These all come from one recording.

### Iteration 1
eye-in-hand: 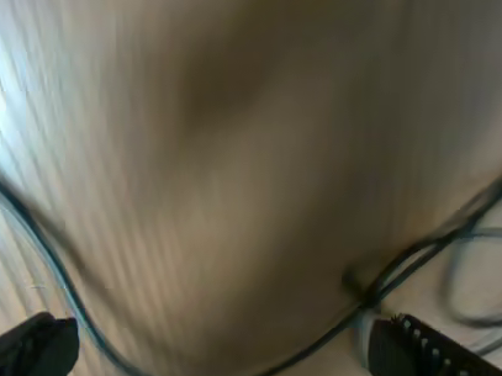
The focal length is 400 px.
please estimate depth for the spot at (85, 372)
about 18.8 cm
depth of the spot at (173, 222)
about 17.1 cm

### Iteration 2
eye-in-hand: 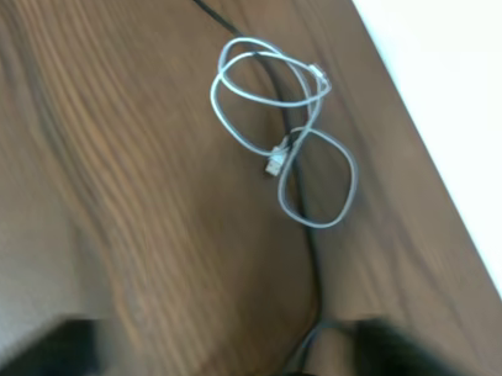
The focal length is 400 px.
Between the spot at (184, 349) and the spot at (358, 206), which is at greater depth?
the spot at (358, 206)
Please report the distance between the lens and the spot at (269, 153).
about 36.5 cm
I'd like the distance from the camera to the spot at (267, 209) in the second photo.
about 35.2 cm
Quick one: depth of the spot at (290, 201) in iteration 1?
about 18.8 cm
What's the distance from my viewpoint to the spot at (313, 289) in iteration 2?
about 35.5 cm
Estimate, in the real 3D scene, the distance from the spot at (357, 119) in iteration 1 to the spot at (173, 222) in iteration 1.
about 9.3 cm
